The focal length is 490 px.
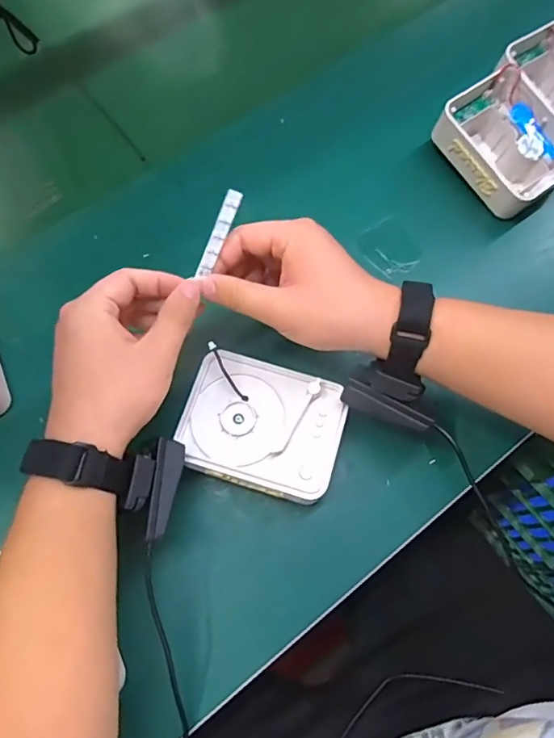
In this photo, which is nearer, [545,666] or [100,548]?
[100,548]

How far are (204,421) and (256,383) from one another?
0.052 meters

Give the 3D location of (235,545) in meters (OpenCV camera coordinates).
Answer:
(-0.034, 0.144, 0.401)

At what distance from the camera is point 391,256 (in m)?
0.492

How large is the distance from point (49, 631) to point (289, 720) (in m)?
0.392

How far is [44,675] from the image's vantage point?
0.268m

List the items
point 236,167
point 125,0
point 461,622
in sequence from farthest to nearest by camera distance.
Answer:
1. point 125,0
2. point 236,167
3. point 461,622

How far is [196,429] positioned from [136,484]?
0.077 m

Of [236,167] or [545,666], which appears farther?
[236,167]

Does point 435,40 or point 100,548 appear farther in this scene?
point 435,40

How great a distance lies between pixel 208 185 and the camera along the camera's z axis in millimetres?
645

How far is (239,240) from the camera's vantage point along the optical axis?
1.186 feet

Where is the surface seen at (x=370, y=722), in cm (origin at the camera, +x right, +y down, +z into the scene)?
(9.1, 34.3, 47.6)

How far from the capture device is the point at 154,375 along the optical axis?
33.5 centimetres

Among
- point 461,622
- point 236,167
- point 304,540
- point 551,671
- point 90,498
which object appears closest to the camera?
point 90,498

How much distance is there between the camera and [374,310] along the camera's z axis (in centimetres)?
34.0

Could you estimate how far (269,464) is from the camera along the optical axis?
384 mm

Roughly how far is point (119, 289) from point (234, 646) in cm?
27.9

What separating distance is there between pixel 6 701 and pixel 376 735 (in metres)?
0.359

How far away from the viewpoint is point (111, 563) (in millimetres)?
311

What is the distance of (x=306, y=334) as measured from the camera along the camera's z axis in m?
0.353

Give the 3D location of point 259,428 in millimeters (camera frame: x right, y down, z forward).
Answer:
(-14, 47, 393)
